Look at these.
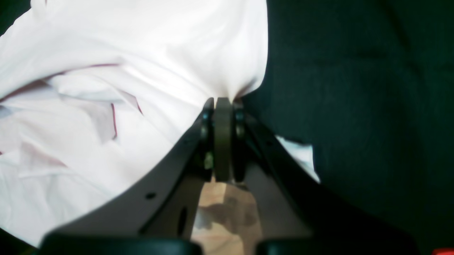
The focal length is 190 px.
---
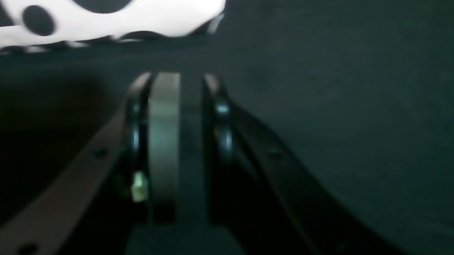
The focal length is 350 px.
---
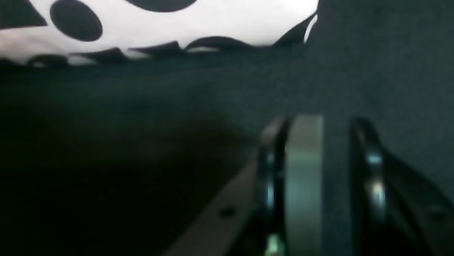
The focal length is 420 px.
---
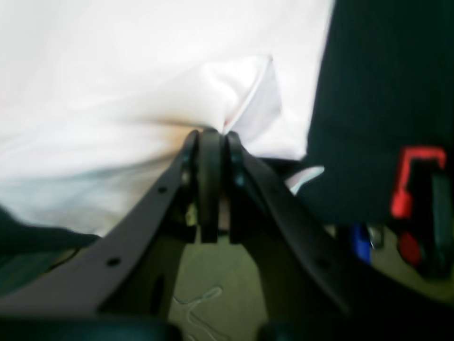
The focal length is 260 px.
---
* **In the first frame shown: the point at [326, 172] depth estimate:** 154 millimetres
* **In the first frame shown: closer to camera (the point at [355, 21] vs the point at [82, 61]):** The point at [355, 21]
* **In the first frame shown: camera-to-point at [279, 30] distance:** 148 millimetres
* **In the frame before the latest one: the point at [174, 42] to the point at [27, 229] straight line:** 121 millimetres
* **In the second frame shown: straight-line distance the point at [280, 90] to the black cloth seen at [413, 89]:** 80 millimetres
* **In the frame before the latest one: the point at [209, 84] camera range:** 202 millimetres
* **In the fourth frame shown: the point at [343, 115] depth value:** 198 millimetres
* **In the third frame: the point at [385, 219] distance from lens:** 83 millimetres
